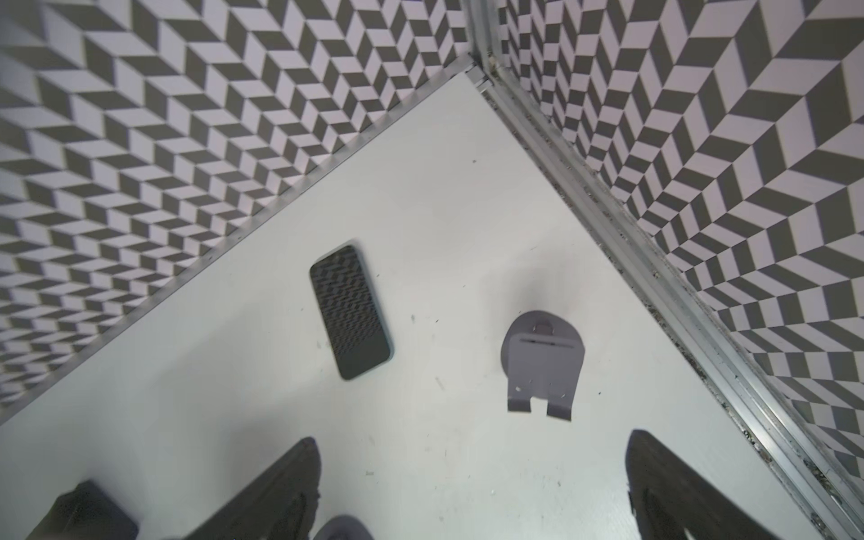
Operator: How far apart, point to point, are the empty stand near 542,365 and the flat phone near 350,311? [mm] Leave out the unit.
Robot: 232
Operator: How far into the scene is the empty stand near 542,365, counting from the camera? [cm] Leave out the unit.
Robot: 24.1
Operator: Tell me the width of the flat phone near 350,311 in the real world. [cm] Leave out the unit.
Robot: 7.2
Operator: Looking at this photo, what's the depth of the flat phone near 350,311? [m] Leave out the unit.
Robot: 0.363
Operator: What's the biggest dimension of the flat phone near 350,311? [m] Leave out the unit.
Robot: 0.143
